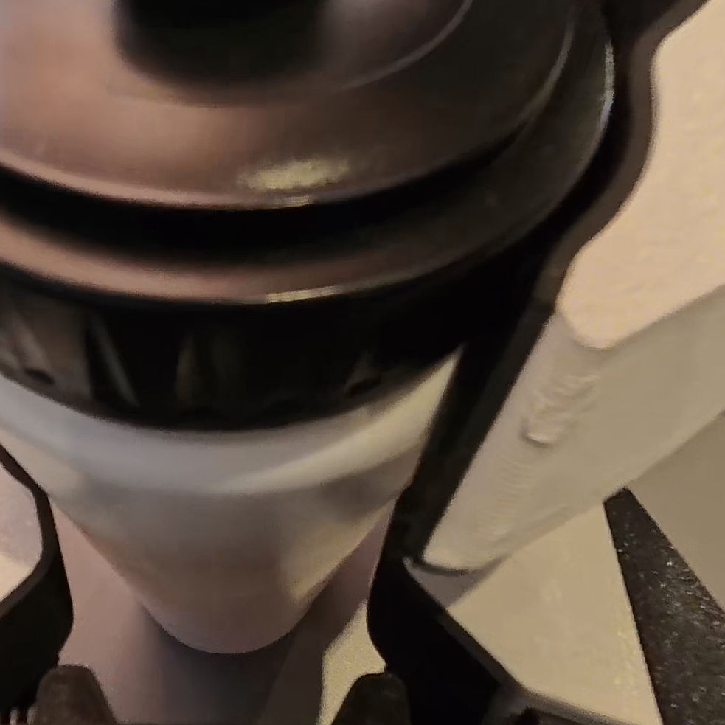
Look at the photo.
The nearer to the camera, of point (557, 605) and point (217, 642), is point (557, 605).
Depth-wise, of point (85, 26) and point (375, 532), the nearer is point (85, 26).
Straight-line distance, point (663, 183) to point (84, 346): 4.3 cm.
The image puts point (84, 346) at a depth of 3.9 cm.
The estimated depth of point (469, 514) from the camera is 5.4 cm.
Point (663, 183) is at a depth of 4.9 cm.
